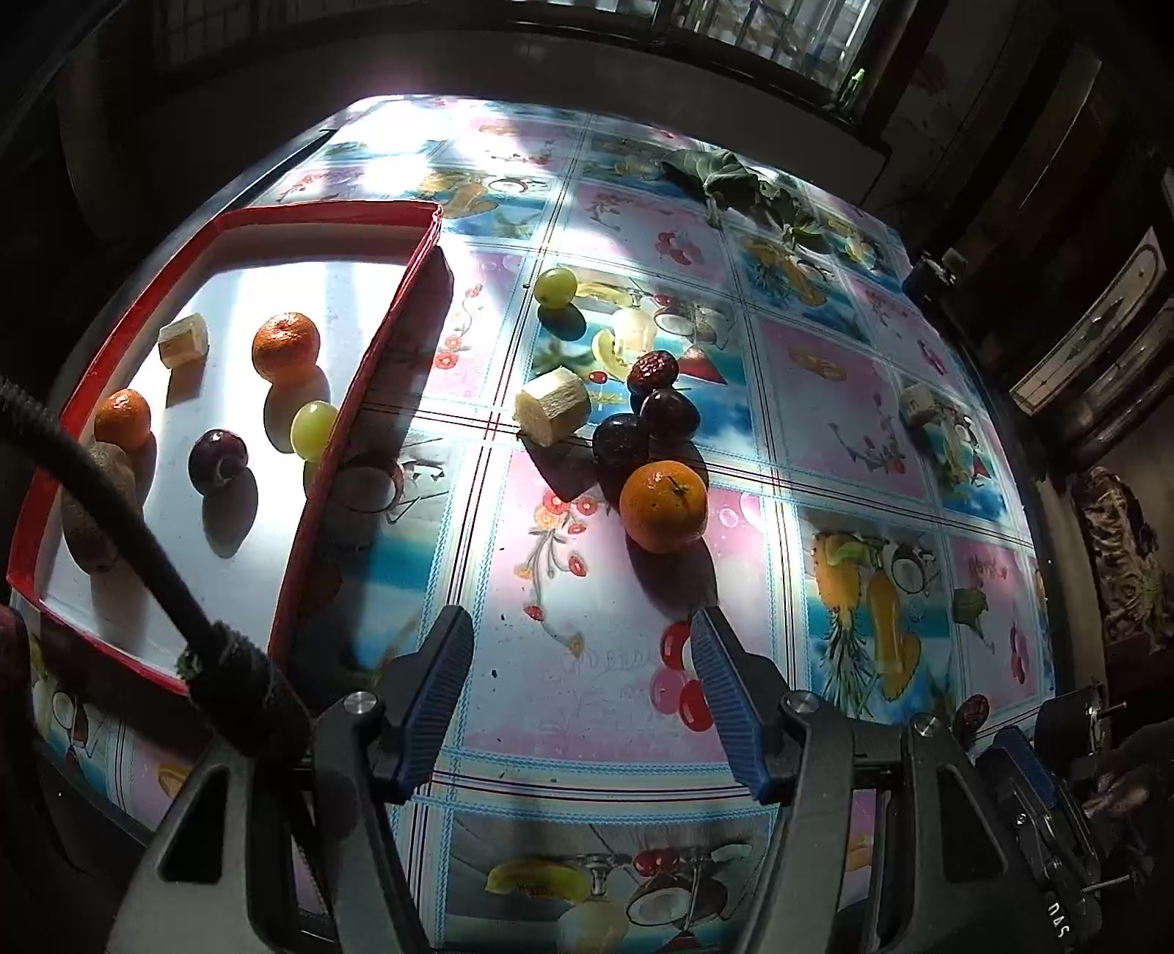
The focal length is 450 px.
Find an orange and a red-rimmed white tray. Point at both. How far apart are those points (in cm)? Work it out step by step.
Orange: pixel (664, 506), depth ≈ 16.5 cm
Red-rimmed white tray: pixel (352, 389), depth ≈ 16.0 cm
Gap in the image plane ≈ 13.0 cm
Depth gap = 16.5 − 16.0 = 0.5 cm
Straight-line distance = √(gap in the image plane² + depth gap²) = √(13.0² + 0.5²) = 13.0 cm
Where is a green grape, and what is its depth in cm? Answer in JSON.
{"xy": [554, 286], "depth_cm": 23.2}
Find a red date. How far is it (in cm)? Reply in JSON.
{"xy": [653, 370], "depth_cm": 21.2}
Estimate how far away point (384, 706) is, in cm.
7.4
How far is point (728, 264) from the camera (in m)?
0.313
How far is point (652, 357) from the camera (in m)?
0.216
